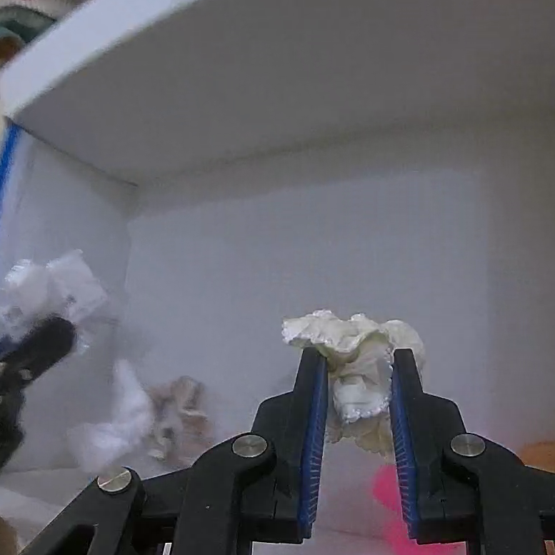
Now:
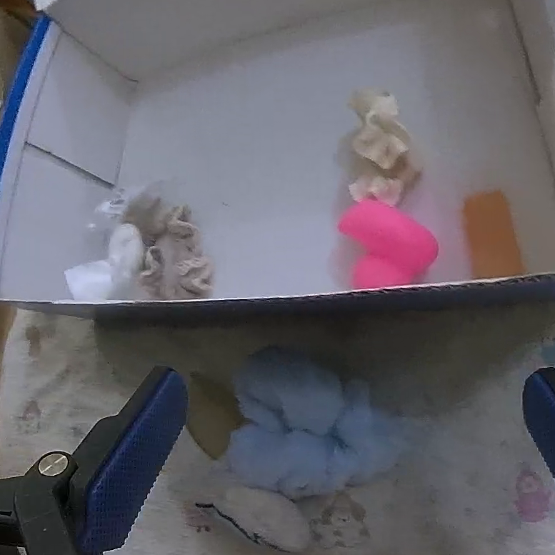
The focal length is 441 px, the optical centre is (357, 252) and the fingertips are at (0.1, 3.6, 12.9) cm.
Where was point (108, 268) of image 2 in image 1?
[114, 433]
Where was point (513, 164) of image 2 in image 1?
out of view
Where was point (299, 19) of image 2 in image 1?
[330, 138]
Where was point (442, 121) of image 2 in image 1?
[507, 332]
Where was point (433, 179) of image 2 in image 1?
[487, 411]
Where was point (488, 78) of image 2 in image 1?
out of view
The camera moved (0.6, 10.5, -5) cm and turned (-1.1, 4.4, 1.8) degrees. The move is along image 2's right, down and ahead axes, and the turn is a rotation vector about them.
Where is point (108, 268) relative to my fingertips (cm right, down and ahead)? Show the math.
Same point in image 1: (114, 433)
Lens distortion: too large to triangulate
Depth ~ 25.7 cm
Right of the camera ~ -16.5 cm
Down from the camera ~ 1.1 cm
Offset = (right, down, depth) - fingertips = (-16.5, 1.1, 25.7) - (0.1, 3.6, 12.9) = (-16.6, -2.5, 12.8) cm
Between the fingers? no
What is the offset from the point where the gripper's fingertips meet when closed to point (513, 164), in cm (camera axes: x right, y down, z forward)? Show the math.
Same point in image 1: out of view, so can't triangulate
Depth ~ 22.3 cm
Right of the camera ~ 8.4 cm
Down from the camera ~ -4.7 cm
Offset = (right, down, depth) - fingertips = (8.4, -4.7, 22.3) - (0.1, 3.6, 12.9) = (8.3, -8.3, 9.4) cm
Between the fingers? no
